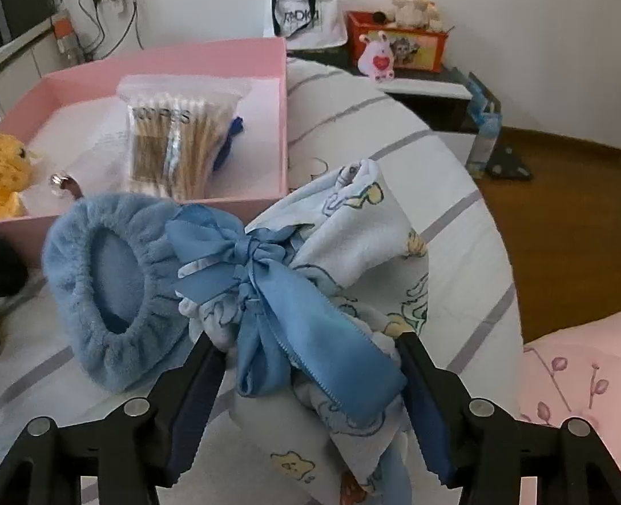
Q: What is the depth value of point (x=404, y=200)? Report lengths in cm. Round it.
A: about 23 cm
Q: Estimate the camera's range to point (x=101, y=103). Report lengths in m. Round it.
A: about 0.32 m
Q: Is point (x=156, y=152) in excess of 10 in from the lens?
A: no
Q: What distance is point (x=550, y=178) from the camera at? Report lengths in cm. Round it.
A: about 149 cm
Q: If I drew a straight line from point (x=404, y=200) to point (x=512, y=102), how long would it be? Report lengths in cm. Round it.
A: about 174 cm
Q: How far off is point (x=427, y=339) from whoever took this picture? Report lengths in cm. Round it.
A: about 16 cm
